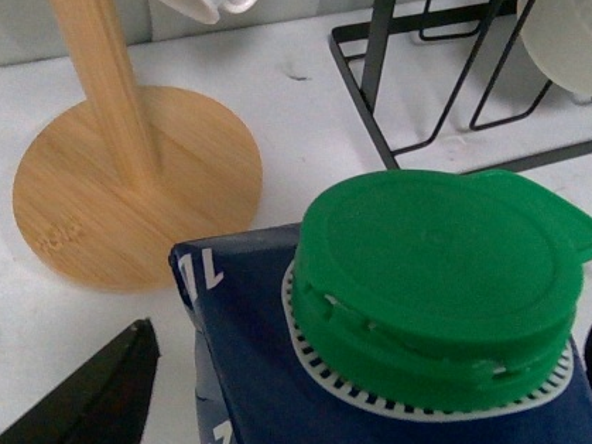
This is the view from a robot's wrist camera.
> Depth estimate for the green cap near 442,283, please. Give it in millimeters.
It's about 60 millimeters away.
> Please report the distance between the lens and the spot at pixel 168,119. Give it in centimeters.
Roughly 30.7 centimeters.
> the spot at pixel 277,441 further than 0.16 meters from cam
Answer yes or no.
no
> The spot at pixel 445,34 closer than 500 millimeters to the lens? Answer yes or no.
yes
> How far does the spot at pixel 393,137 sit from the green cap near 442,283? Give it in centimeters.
Best guess: 27.0 centimeters.
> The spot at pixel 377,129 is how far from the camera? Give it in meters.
It's 0.313 meters away.
